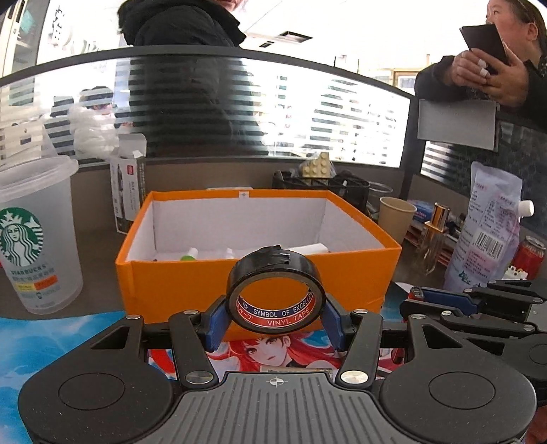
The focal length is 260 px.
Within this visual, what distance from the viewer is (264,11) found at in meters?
2.989

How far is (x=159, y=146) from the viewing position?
458 mm

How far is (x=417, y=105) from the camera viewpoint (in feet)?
2.021

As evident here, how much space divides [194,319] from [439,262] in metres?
0.523

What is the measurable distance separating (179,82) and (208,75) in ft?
0.184

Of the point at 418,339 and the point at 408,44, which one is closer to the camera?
the point at 418,339

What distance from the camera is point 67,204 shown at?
10.18 inches

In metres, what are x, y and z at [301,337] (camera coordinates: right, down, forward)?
(0.031, 0.129, 0.274)

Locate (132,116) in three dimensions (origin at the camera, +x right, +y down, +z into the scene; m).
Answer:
(-0.262, -0.200, 0.415)

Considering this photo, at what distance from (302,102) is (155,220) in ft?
1.248

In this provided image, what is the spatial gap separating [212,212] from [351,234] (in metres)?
0.212

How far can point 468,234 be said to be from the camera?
1.051 feet

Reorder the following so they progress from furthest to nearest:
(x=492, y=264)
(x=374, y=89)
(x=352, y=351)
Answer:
(x=374, y=89) > (x=492, y=264) > (x=352, y=351)

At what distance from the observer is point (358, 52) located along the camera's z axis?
436.5cm

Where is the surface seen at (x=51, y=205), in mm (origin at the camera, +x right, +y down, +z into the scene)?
(-248, -22, 219)

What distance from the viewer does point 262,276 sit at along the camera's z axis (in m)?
0.123

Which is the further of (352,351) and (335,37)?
(335,37)

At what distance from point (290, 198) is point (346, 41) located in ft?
16.484

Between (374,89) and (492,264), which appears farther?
(374,89)

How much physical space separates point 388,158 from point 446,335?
0.680m

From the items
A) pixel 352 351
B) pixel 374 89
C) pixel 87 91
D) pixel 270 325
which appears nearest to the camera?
pixel 352 351

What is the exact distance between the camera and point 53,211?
223 mm

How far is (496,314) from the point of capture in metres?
0.141
